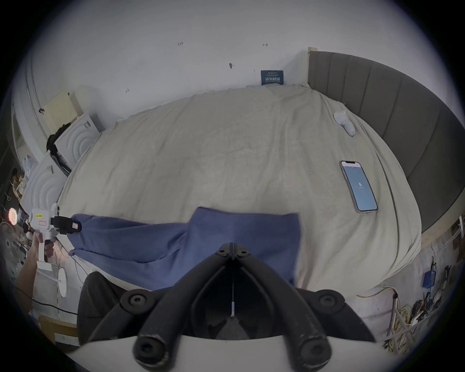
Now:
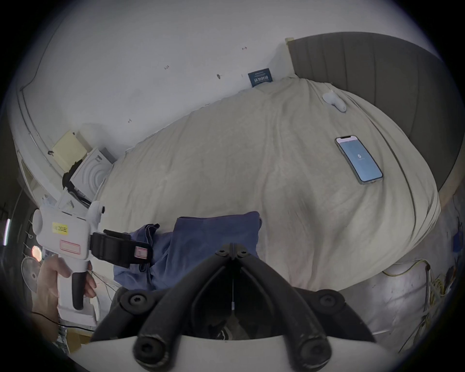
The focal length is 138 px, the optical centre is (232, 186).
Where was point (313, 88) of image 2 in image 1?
[325, 103]
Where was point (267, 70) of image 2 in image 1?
[281, 72]
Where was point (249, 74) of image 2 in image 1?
[262, 71]
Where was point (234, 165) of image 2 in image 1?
[234, 163]
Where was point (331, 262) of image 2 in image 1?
[320, 282]
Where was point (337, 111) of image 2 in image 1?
[346, 134]
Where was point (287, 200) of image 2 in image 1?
[287, 214]
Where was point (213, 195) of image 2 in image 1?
[208, 193]
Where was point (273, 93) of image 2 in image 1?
[284, 97]
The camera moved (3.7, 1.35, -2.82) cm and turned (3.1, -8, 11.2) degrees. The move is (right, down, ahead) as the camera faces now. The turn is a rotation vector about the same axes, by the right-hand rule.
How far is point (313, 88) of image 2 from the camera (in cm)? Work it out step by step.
In image 1: (325, 103)
Lens distortion: too large to triangulate
Estimated depth: about 45.7 cm
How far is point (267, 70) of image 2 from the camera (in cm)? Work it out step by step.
In image 1: (281, 72)
Lens distortion: too large to triangulate
Estimated depth: about 80.5 cm
